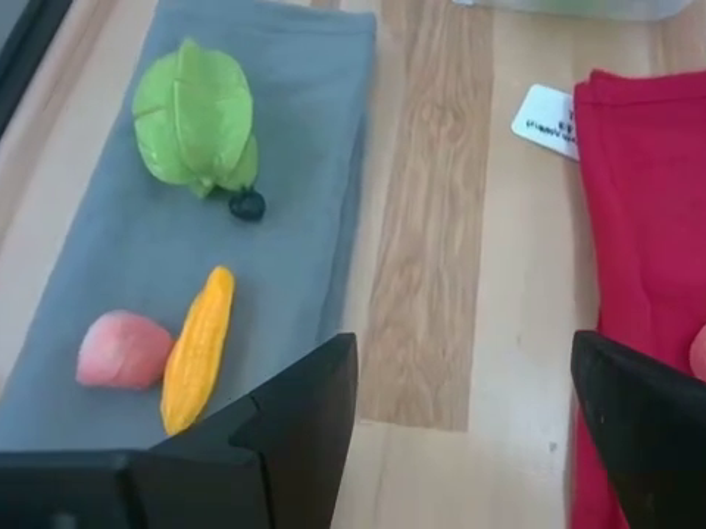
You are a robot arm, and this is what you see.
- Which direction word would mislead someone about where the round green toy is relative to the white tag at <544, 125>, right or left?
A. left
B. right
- B.
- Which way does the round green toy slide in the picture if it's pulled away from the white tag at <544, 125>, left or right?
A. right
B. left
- B.
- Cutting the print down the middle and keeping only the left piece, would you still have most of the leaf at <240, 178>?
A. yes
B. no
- A.
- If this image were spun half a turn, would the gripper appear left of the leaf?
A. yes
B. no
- A.
